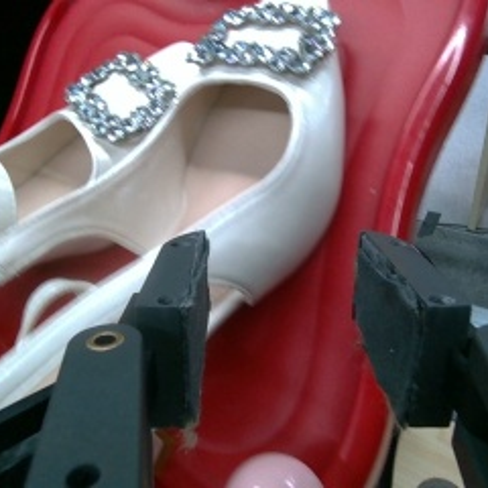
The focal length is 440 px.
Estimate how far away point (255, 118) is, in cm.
19.8
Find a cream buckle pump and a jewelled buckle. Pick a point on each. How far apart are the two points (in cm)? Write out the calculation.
Cream buckle pump: at (234, 175), depth ≈ 19.9 cm
Jewelled buckle: at (114, 127), depth ≈ 19.1 cm
Offset in the image plane ≈ 5.6 cm
Depth offset = 19.9 - 19.1 = 0.8 cm
Straight-line distance = √(offset in the image plane² + depth offset²) = √(5.6² + 0.8²) = 5.7 cm
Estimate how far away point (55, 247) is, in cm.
20.2
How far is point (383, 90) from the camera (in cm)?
19.0
